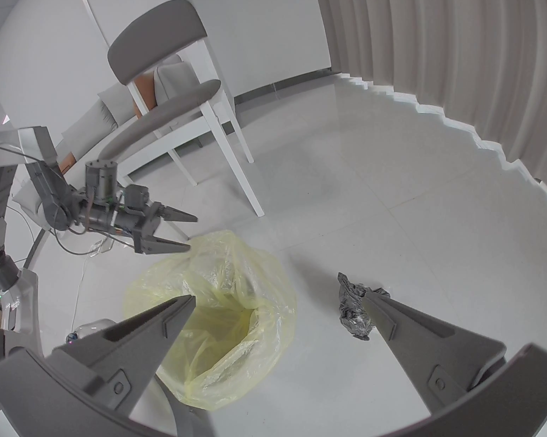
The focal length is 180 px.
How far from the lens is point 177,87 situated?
959 millimetres

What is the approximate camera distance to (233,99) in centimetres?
153.3

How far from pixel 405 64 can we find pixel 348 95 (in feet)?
1.582

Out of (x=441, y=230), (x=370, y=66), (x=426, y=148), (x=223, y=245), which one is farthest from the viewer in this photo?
(x=370, y=66)

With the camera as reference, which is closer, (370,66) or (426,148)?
(426,148)

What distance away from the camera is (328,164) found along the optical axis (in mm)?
726

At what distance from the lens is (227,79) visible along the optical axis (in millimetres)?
1503

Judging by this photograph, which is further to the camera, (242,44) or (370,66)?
(242,44)

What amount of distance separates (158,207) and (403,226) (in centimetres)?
62.3

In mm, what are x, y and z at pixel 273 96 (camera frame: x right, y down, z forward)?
(-4, -1187, 1564)

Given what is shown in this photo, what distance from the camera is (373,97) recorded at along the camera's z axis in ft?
3.433

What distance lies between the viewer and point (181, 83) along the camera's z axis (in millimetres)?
1003

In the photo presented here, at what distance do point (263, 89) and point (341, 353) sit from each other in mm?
2116

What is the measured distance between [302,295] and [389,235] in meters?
0.300

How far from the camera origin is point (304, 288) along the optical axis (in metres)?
0.466

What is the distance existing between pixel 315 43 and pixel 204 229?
6.580 ft

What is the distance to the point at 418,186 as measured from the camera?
1.728ft

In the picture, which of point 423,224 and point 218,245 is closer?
point 218,245

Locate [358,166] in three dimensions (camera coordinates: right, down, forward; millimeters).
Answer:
(342, -206, 670)

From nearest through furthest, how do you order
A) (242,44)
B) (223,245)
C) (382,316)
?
1. (382,316)
2. (223,245)
3. (242,44)

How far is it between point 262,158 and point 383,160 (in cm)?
56.5

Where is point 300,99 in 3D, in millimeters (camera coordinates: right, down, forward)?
(223, -979, 1325)

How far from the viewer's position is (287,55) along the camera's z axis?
139.9 centimetres
